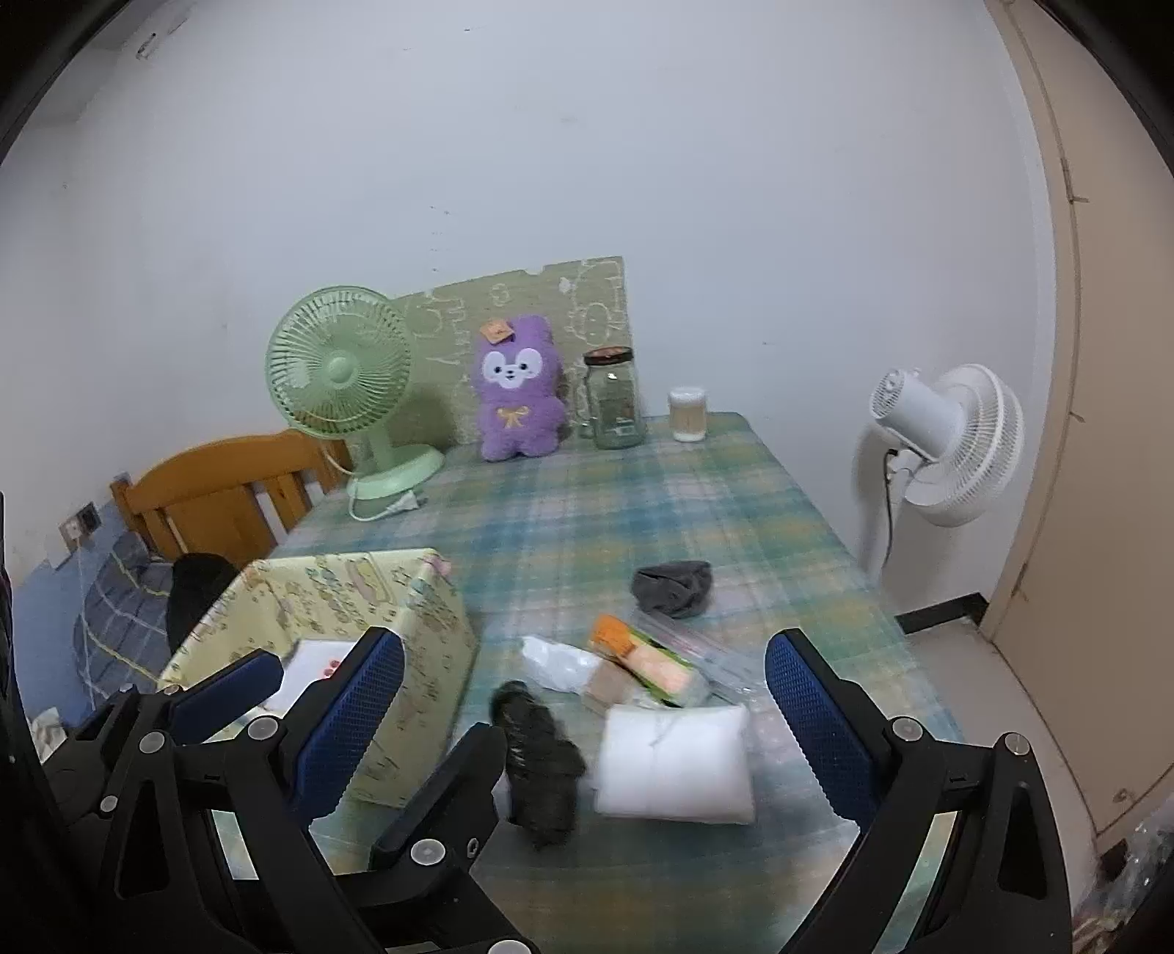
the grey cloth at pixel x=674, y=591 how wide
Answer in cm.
About 5.7 cm.

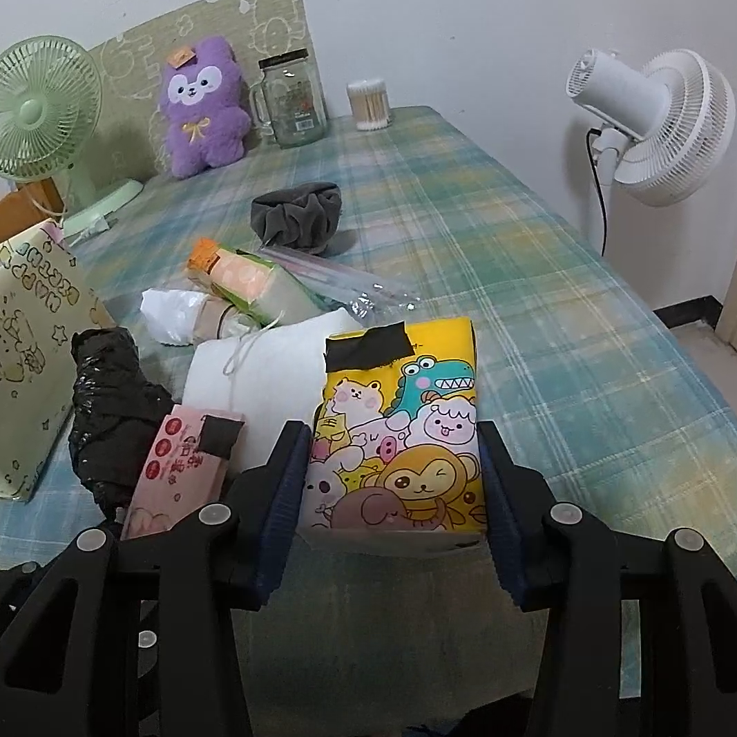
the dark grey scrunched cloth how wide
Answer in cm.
About 4.0 cm.

